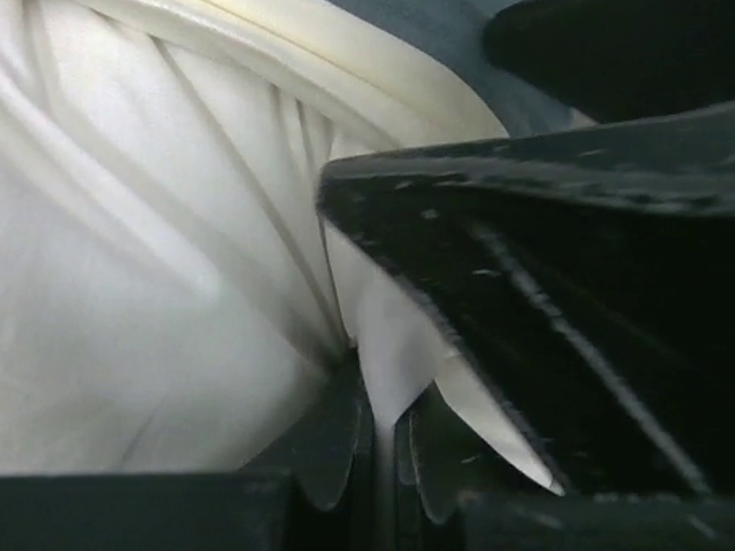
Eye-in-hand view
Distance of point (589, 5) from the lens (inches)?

The depth is 5.1 inches.

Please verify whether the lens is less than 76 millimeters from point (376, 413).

No

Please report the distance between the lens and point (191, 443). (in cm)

14.9 centimeters, roughly.

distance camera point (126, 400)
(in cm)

14.8 centimeters from the camera.

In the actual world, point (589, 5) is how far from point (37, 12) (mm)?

Close to 116 millimeters.

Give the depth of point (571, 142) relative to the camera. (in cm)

Point (571, 142) sits about 7.5 centimeters away.

